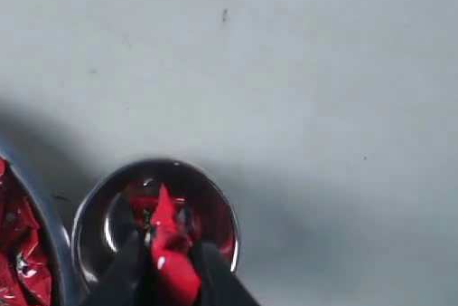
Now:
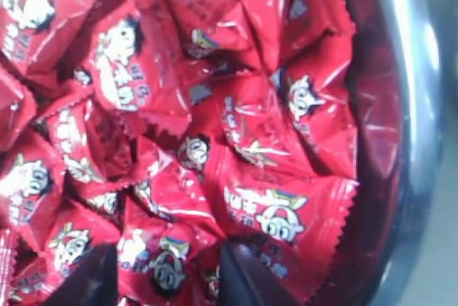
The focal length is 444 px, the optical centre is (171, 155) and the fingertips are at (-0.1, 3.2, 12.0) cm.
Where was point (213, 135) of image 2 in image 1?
out of view
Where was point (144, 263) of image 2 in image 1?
out of view
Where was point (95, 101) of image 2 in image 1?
out of view
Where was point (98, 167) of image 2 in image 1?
out of view
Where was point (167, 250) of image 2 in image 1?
out of view
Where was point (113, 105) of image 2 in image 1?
out of view
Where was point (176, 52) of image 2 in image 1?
out of view
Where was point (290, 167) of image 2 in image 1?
[16, 305]
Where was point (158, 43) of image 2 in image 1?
out of view
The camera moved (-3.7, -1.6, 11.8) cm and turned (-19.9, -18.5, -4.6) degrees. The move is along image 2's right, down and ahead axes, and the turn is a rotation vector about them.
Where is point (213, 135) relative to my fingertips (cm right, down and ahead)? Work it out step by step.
Match in image 1: out of view, so can't triangulate
Depth by eye ≈ 14.3 cm
Right of the camera = (x - centre x) * depth / focal length = (213 - 171) * 14.3 / 444 = 1.4 cm
Down from the camera = (y - centre y) * depth / focal length = (135 - 155) * 14.3 / 444 = -0.6 cm
From the fingertips = (right, down, depth) - fingertips = (1.4, -0.6, 14.3) - (-0.1, 3.2, 12.0) = (1.5, -3.8, 2.3) cm
Between the fingers? no
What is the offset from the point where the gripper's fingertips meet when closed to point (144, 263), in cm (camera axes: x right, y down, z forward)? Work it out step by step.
Match in image 1: out of view, so can't triangulate
Depth by eye ≈ 13.1 cm
Right of the camera = (x - centre x) * depth / focal length = (144 - 171) * 13.1 / 444 = -0.8 cm
Down from the camera = (y - centre y) * depth / focal length = (263 - 155) * 13.1 / 444 = 3.2 cm
From the fingertips = (right, down, depth) - fingertips = (-0.8, 3.2, 13.1) - (-0.1, 3.2, 12.0) = (-0.7, 0.0, 1.1) cm
Between the fingers? maybe
